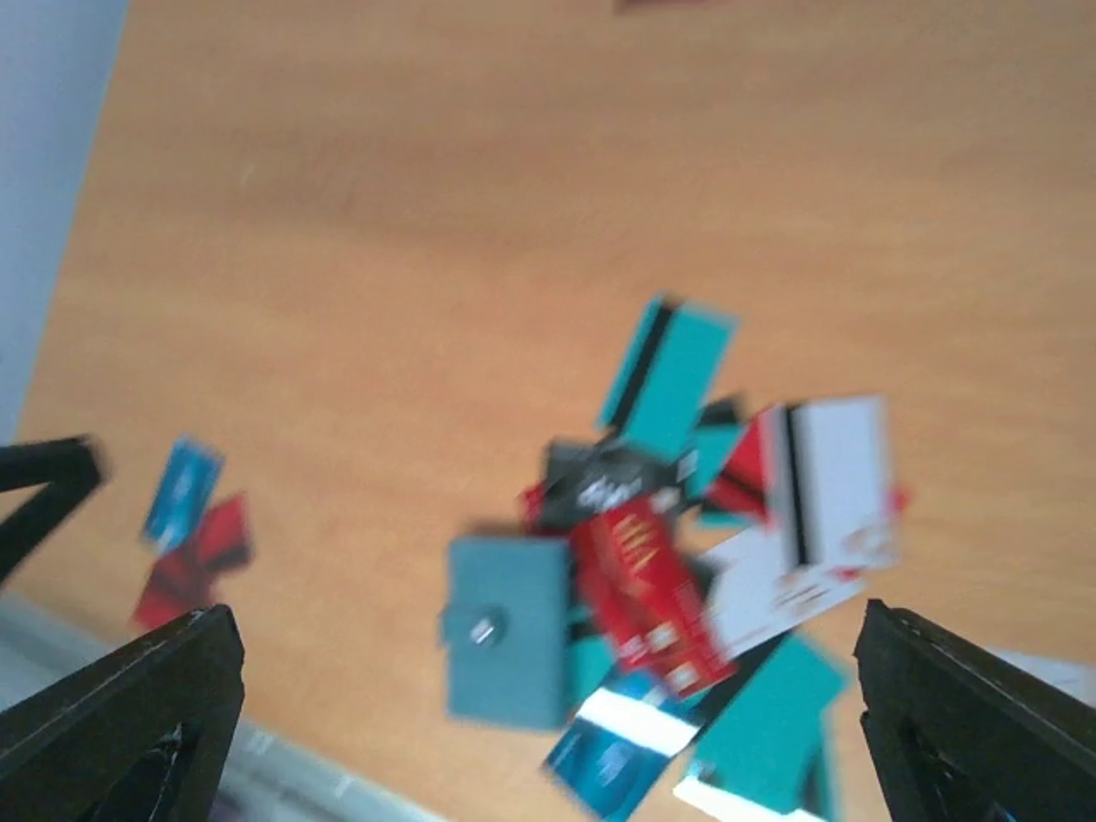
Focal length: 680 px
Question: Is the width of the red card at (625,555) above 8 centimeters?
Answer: no

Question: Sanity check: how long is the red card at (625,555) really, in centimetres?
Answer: about 10.6 centimeters

